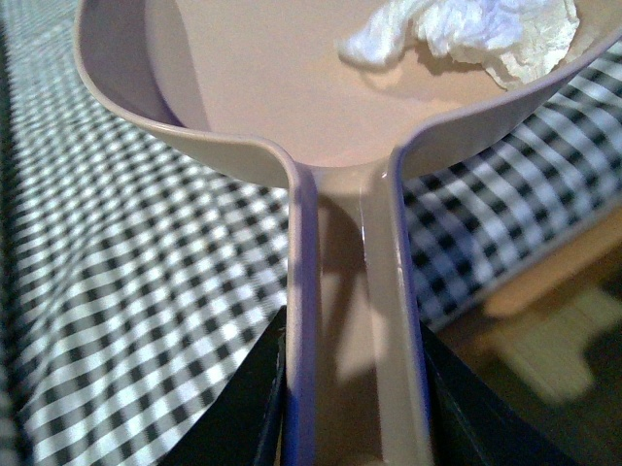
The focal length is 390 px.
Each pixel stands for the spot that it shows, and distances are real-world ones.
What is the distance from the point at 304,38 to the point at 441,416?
179mm

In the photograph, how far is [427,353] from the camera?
0.086 meters

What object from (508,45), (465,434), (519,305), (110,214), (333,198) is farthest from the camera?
(110,214)

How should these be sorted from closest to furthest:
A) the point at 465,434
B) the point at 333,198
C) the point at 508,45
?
the point at 465,434 < the point at 333,198 < the point at 508,45

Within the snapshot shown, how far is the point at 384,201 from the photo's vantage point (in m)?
0.097

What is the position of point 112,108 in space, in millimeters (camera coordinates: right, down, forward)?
(-65, -43, 127)

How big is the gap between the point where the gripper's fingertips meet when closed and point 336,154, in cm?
9.0

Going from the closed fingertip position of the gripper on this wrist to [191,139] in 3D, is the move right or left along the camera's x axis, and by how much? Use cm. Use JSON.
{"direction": "left", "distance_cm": 4.2}

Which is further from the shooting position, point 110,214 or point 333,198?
point 110,214

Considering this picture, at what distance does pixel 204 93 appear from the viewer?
19.2 cm

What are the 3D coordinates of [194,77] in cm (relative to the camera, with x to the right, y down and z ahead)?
(-5.8, -8.2, 19.5)

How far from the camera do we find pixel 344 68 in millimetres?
181

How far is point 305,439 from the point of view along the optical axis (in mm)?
74

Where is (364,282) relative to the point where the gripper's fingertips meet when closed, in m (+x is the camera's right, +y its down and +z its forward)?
(0.006, -0.010, 0.004)

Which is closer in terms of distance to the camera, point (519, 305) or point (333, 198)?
point (333, 198)

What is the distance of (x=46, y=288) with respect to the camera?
1.108ft

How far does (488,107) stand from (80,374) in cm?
31.1

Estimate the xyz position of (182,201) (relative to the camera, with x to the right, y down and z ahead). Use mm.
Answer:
(-110, -32, 334)

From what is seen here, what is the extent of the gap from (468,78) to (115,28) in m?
0.164

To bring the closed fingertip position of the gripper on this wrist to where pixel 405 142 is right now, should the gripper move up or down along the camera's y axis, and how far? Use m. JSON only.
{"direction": "up", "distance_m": 0.045}

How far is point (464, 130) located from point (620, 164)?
197 mm

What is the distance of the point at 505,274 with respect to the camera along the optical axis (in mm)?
240

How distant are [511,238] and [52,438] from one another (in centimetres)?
32.7

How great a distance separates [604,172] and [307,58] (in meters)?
0.192

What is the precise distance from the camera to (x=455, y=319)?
24.7 centimetres

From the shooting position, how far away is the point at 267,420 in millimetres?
67

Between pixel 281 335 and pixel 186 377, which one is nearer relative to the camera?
pixel 281 335
